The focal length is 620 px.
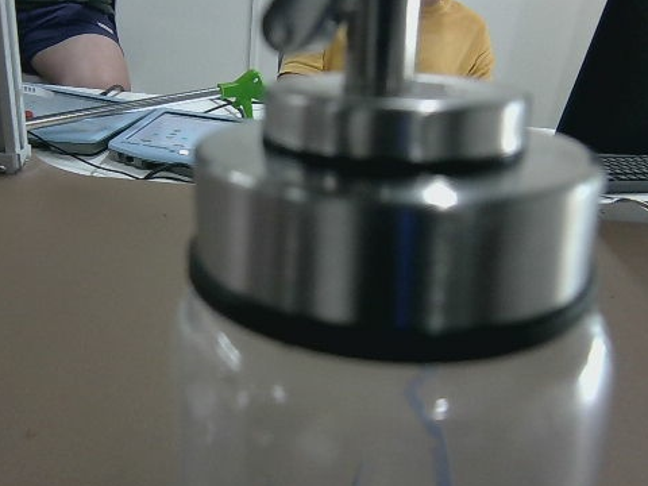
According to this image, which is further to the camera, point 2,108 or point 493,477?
point 2,108

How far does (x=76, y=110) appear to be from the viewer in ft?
3.397

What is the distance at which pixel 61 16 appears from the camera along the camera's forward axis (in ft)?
4.778

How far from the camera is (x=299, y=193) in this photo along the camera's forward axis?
0.974ft

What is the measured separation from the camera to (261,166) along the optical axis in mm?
331

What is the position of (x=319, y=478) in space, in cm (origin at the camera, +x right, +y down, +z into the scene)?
(-0.2, 9.2, 24.7)

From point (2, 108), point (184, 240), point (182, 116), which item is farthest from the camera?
point (182, 116)

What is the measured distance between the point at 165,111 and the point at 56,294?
690 millimetres

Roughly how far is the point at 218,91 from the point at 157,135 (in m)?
0.134

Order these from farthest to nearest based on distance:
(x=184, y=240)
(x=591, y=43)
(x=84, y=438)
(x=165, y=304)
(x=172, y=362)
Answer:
(x=591, y=43), (x=184, y=240), (x=165, y=304), (x=172, y=362), (x=84, y=438)

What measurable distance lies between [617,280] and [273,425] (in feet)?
1.333

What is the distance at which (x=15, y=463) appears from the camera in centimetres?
31.3

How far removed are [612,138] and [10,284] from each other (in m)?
0.666

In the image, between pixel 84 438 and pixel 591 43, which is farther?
pixel 591 43

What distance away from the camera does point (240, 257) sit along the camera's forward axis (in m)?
0.313

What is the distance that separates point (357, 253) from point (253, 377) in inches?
2.86

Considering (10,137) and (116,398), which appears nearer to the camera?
(116,398)

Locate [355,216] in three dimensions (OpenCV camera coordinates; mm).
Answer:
(14, -12, 286)

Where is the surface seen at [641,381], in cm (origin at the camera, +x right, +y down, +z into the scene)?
(21.4, 9.3, 43.3)

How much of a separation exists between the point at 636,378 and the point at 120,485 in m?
0.337

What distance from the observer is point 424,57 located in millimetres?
1472

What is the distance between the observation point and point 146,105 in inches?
38.75

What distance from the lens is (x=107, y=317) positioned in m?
0.427
